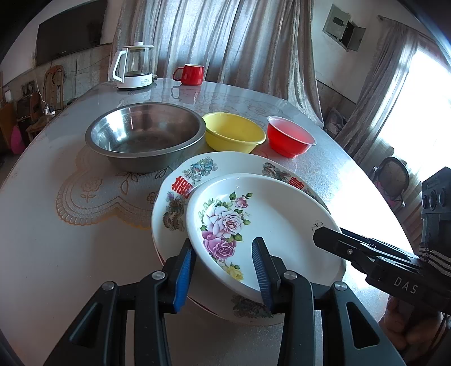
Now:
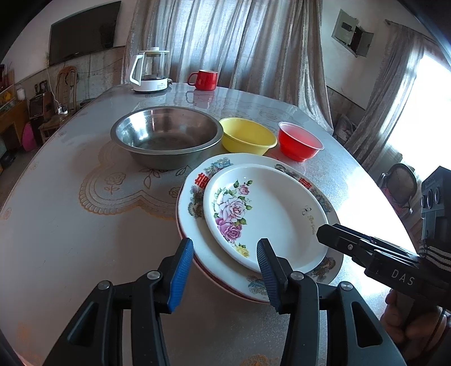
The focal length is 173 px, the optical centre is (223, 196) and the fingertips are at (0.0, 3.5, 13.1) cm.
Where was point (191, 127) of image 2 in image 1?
[172, 124]
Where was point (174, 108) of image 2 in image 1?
[154, 105]
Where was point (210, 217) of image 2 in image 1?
[194, 230]
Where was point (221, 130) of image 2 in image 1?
[204, 126]
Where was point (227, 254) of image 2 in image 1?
[212, 274]
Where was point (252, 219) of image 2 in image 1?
[250, 234]
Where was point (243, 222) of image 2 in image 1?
[238, 239]
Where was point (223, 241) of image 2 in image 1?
[207, 259]
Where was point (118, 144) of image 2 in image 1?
[93, 148]
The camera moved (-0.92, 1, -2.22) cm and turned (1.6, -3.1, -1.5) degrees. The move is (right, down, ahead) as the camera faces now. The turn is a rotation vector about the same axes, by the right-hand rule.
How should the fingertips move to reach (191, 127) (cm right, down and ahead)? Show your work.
Same point in image 1: (172, 124)
Lens distortion: small
Corrected for the turn = (172, 124) rotated by (-1.6, 3.1, 1.5) degrees = (184, 129)
Shift in x = 184 - 191 = -7 px, too small to triangulate
Estimated depth ≈ 28.8 cm
Right of the camera ≈ -5.7 cm
Down from the camera ≈ -12.3 cm
From the fingertips = (right, down, depth) - fingertips = (-5.7, -12.3, 28.8) - (0.0, 3.5, 13.1) = (-5.7, -15.8, 15.7) cm
Would the fingertips close on that exact spot? no
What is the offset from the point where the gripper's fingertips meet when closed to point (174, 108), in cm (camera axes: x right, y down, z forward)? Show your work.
Same point in image 1: (154, 105)
Lens distortion: too large to triangulate
Estimated depth ≈ 28.1 cm
Right of the camera ≈ -9.1 cm
Down from the camera ≈ -16.1 cm
From the fingertips = (right, down, depth) - fingertips = (-9.1, -16.1, 28.1) - (0.0, 3.5, 13.1) = (-9.1, -19.6, 15.0) cm
Would the fingertips close on that exact spot? no
